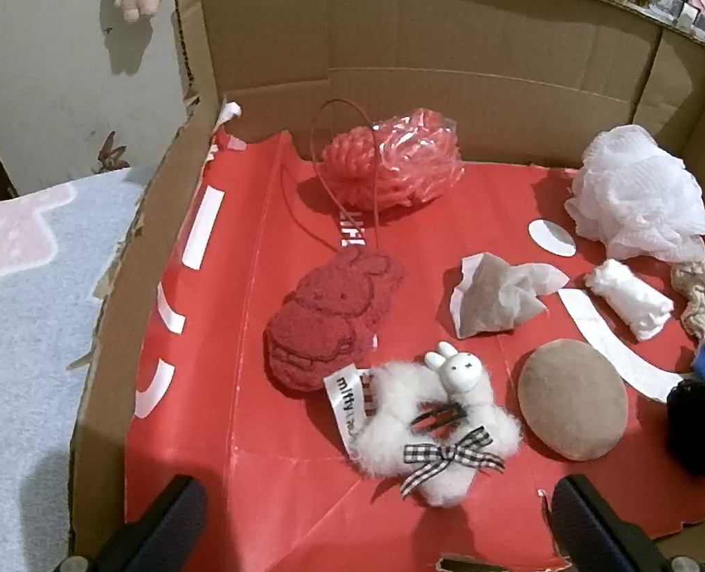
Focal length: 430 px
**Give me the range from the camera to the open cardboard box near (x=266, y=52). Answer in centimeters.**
22 cm.

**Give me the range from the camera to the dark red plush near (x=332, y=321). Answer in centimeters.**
16 cm.

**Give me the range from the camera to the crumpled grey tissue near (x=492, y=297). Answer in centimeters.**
17 cm.

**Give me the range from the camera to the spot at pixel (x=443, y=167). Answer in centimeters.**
22 cm.

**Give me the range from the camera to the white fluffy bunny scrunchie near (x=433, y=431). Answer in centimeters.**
14 cm.

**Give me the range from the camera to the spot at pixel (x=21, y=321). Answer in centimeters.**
20 cm.

